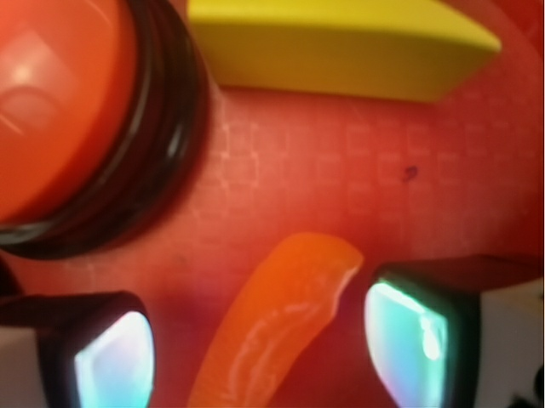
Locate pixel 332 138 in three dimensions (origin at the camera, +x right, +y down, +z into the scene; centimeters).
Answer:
(2.0, -1.9, 7.8)

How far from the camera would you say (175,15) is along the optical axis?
0.226 ft

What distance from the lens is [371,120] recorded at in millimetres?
77

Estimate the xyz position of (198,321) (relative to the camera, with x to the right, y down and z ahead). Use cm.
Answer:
(-1.7, 3.2, 7.8)

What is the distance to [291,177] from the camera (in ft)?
0.256

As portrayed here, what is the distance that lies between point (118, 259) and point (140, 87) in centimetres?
5.0

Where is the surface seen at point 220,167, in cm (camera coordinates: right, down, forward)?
(-1.1, -1.2, 8.0)

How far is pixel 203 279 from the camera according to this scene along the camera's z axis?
7.9 cm

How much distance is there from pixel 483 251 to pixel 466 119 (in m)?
0.037

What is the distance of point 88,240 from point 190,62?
0.053 m

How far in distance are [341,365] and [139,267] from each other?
0.206 ft

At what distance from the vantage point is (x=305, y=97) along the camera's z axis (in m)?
0.079

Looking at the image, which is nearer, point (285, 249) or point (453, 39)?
point (453, 39)

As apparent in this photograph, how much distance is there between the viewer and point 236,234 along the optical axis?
7.8 cm

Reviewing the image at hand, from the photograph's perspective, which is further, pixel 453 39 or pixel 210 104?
pixel 210 104

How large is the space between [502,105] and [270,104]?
68 millimetres

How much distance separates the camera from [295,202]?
7.8 cm

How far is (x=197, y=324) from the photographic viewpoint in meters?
0.078

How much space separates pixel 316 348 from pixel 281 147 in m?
0.056

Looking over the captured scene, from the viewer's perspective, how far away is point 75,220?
6.2 cm

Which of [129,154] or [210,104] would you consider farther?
[210,104]
